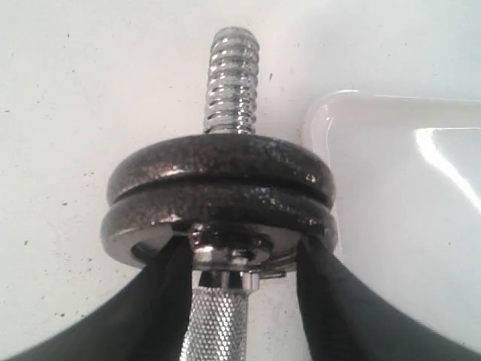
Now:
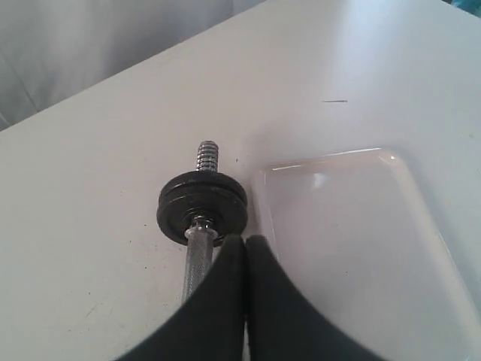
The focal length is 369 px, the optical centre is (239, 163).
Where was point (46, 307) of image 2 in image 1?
out of view
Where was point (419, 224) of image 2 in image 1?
out of view
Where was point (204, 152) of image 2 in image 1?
[229, 59]
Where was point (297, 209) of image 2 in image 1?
[389, 205]
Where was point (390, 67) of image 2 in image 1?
out of view
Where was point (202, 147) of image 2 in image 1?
[223, 43]
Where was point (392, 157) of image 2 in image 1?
out of view
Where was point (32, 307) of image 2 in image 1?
out of view
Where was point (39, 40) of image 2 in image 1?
out of view
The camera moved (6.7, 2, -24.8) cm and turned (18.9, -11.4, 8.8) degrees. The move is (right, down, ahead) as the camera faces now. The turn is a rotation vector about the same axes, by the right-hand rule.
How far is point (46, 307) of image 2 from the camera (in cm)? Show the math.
Match in image 1: out of view, so can't triangulate
Depth ≈ 37.3 cm
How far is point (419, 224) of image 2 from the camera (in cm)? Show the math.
Match in image 1: out of view, so can't triangulate
Depth ≈ 40.2 cm
